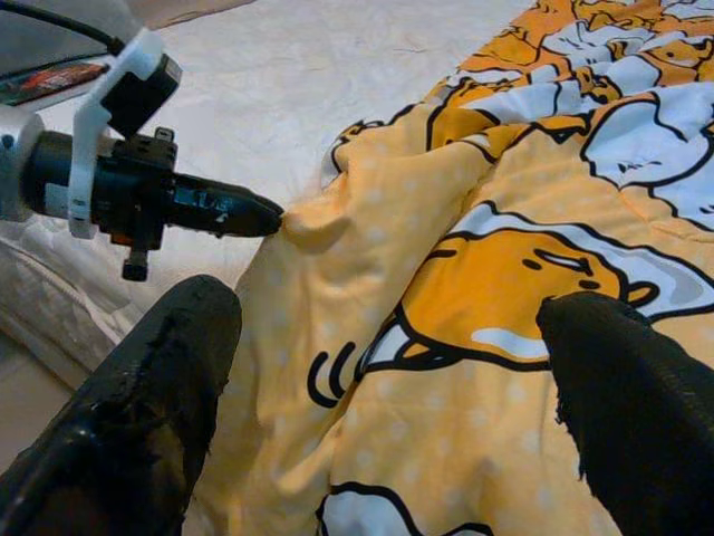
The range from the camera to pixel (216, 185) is 0.27 m.
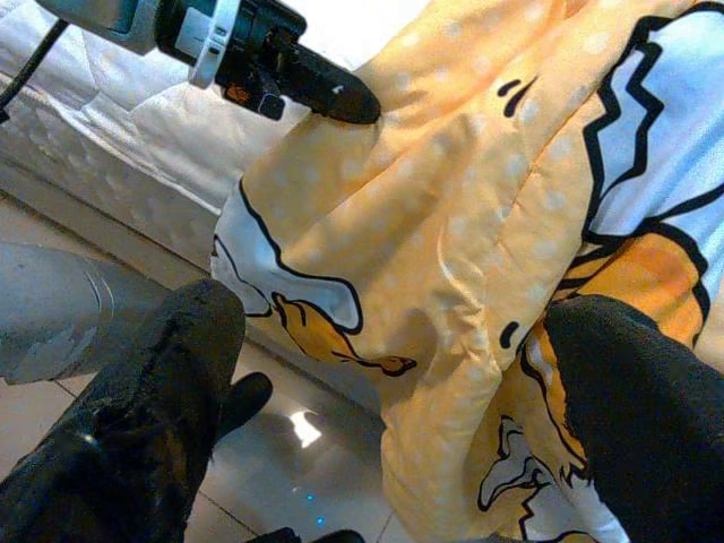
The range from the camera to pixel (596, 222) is 0.24 m.
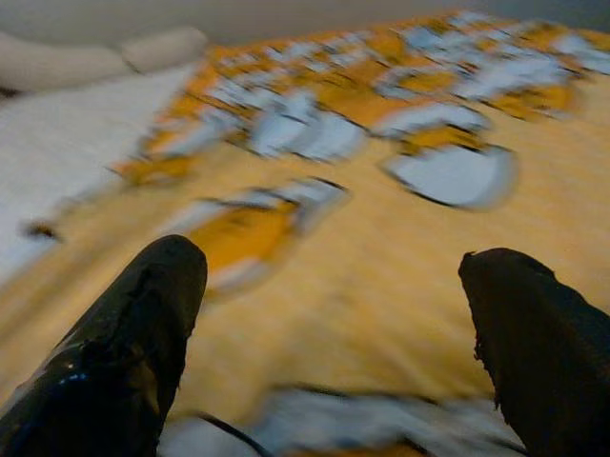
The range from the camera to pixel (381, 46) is 0.94 m.
